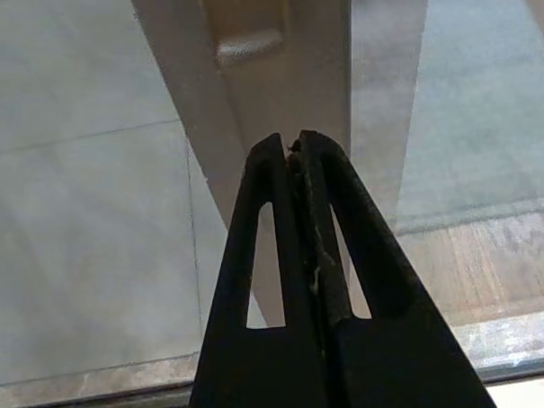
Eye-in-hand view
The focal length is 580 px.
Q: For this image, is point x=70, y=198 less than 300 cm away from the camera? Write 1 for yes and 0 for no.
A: 1
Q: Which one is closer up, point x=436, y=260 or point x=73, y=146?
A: Point x=436, y=260
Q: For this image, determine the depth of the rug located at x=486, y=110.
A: ~141 cm
